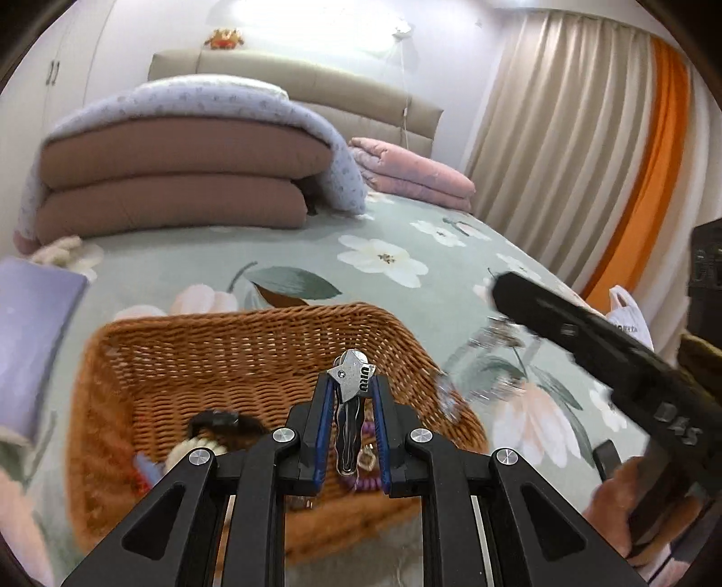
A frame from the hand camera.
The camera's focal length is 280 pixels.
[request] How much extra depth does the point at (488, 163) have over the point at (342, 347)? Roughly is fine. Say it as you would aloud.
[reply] One thousand five hundred three millimetres
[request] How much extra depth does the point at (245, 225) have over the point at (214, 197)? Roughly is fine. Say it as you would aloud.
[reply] Seventy-three millimetres
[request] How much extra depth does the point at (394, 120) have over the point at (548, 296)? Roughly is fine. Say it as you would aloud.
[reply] One thousand three hundred ninety-four millimetres
